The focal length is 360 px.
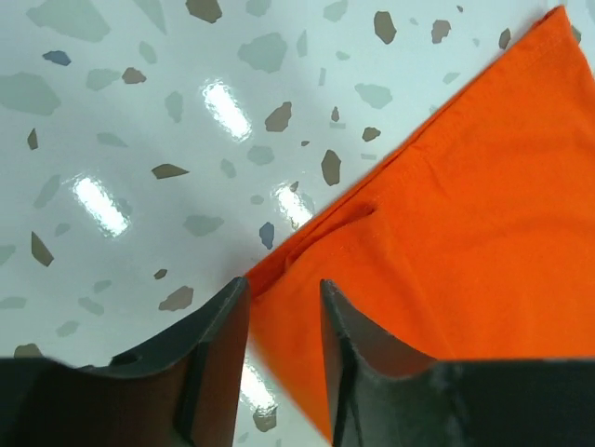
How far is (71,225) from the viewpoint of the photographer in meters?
0.187

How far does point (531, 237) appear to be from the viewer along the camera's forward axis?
0.851 feet

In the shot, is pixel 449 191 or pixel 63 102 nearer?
pixel 63 102

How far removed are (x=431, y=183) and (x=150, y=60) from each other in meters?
0.179

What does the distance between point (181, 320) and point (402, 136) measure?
0.601 ft

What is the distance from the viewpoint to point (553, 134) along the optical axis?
257 mm

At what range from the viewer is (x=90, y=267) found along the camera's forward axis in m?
0.192

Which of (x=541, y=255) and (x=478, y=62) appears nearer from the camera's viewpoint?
(x=478, y=62)

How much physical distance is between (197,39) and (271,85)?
4.5cm

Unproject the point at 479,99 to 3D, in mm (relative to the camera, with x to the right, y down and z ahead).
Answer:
(116, -84, 238)

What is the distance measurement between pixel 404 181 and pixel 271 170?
0.084 meters

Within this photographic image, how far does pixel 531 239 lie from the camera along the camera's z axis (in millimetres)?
260

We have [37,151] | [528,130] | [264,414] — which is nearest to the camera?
[37,151]

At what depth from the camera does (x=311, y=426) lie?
23.6cm

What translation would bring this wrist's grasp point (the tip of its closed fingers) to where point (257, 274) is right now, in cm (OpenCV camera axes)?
(-1.9, 0.4, 6.7)

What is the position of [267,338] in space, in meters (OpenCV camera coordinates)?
(-0.022, 0.068, 0.221)

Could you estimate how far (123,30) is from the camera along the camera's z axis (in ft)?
0.601

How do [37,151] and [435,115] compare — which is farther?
[435,115]

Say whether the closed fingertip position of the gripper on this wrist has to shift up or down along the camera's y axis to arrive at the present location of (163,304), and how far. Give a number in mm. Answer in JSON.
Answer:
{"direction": "down", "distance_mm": 19}

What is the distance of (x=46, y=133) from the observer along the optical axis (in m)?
0.180

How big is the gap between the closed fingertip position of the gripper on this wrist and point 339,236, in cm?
8.4

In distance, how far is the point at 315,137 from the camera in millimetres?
216

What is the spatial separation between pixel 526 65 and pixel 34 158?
0.304m

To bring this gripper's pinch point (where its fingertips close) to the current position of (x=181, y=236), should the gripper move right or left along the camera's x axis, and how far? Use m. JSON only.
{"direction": "left", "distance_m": 0.060}

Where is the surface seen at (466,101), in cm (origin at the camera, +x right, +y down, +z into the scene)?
(10.7, -8.2, 23.6)

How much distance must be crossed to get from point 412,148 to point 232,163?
113mm

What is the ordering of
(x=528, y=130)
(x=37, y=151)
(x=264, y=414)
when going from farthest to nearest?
(x=528, y=130), (x=264, y=414), (x=37, y=151)
